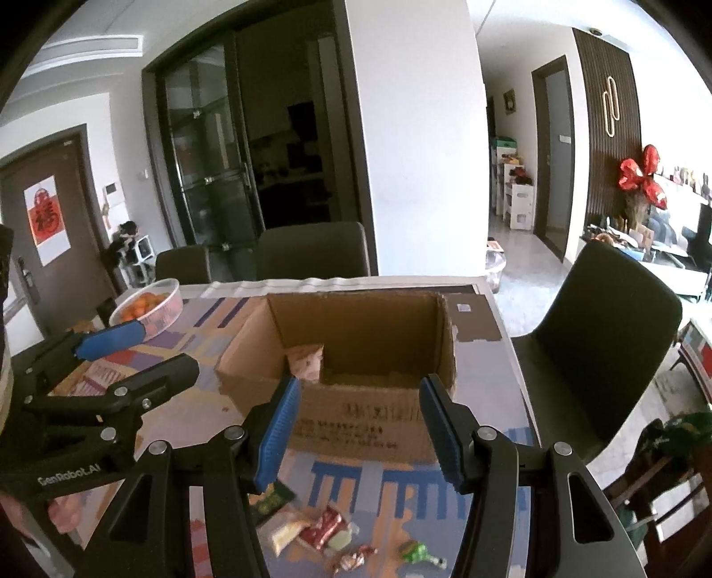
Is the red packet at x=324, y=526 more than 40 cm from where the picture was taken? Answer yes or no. no
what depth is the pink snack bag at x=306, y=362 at 37.2 cm
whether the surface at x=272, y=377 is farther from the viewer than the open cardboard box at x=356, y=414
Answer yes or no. yes
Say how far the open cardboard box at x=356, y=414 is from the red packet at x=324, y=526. 13.5 cm
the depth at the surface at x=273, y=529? 19.9 cm
